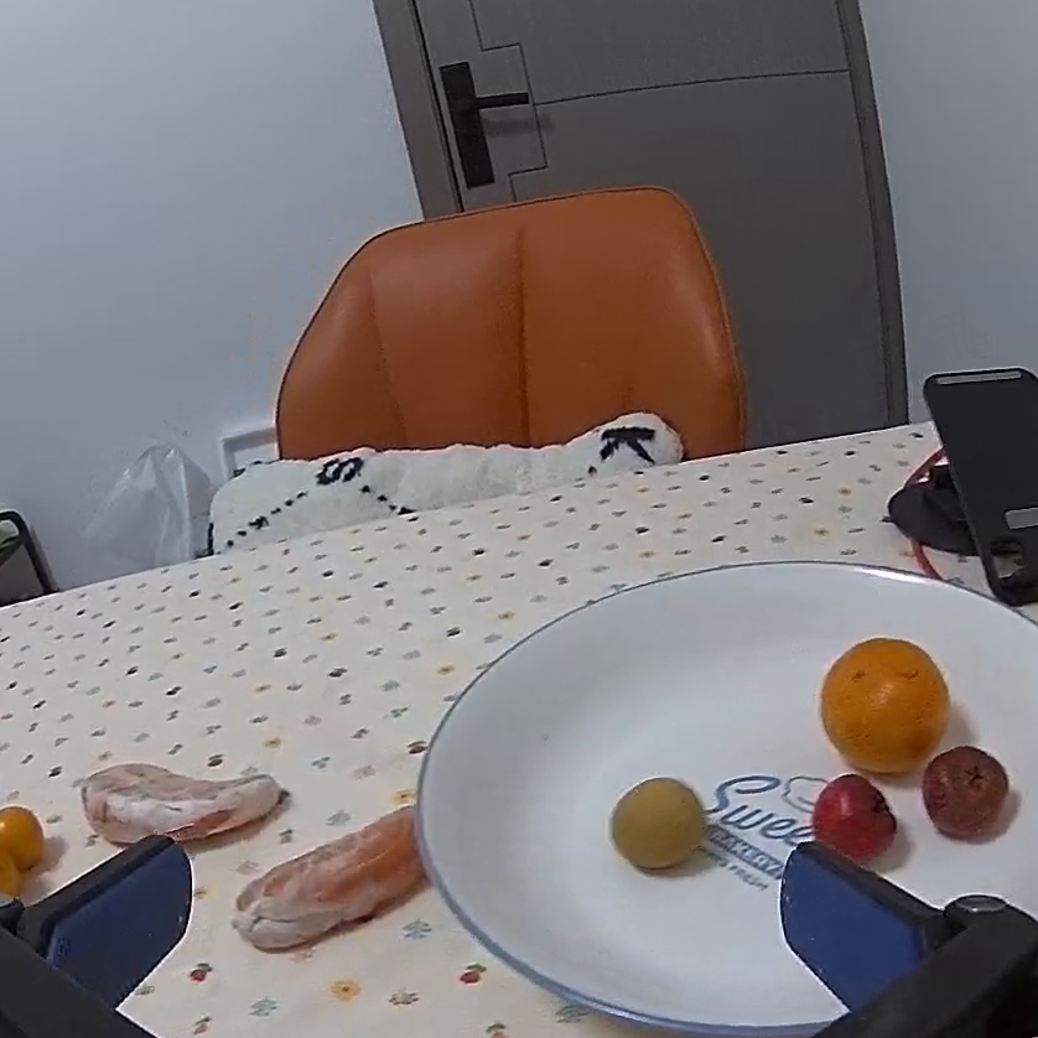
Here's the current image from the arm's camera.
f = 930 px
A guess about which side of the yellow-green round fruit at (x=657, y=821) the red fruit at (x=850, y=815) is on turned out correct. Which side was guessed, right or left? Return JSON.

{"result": "right"}

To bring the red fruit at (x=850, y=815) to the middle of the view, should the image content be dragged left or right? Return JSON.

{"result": "left"}

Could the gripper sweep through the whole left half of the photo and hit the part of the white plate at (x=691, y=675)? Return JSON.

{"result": "no"}

